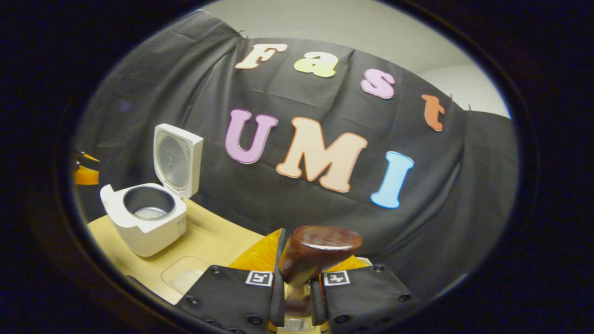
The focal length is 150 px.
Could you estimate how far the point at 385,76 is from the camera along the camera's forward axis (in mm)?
567

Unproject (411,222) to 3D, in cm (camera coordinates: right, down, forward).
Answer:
(59.2, 30.1, 54.1)

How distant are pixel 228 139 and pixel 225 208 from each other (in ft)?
1.376

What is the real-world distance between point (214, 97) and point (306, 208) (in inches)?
31.78

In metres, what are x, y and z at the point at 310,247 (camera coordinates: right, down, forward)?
(0.005, 0.034, 0.051)

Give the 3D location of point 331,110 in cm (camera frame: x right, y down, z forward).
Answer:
(15.9, -31.5, 61.3)

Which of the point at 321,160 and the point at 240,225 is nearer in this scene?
the point at 321,160

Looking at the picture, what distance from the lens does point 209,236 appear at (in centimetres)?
44.9

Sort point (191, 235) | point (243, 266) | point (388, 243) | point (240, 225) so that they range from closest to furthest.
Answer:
point (243, 266) < point (191, 235) < point (388, 243) < point (240, 225)

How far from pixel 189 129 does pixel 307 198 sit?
742 mm

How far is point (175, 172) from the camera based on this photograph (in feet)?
1.109

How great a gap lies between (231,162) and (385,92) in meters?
0.915

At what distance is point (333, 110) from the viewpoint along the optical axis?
2.011 ft

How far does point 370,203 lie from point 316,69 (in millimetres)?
799

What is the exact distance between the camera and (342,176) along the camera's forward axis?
2.045ft

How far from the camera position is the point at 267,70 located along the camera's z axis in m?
0.588

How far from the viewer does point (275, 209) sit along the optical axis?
0.681m

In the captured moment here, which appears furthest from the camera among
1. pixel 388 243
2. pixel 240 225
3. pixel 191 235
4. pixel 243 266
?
pixel 240 225

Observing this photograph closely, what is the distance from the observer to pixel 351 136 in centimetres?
60.7

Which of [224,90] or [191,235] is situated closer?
[191,235]

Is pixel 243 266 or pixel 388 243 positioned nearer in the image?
pixel 243 266

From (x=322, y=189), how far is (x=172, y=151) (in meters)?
0.599

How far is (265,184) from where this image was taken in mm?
679
